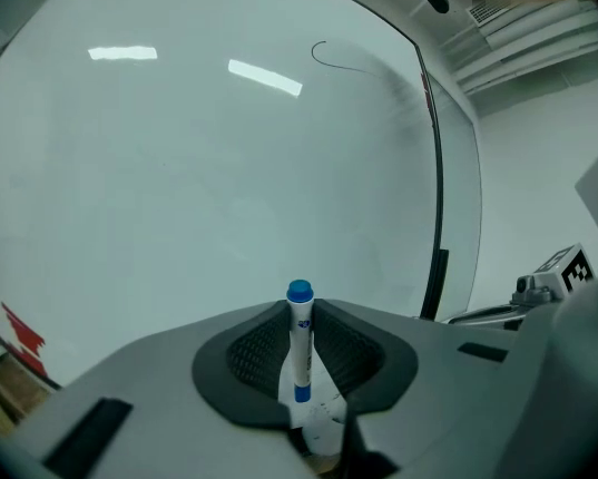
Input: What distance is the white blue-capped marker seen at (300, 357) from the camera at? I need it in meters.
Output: 0.119 m
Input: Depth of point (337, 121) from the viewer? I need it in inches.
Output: 6.5 in
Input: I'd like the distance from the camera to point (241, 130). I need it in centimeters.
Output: 13.2 cm
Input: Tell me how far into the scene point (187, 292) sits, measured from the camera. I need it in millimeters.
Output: 131 mm
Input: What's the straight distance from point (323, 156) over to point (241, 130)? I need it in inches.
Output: 3.4 in
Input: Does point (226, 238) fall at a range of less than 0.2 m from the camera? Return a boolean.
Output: True
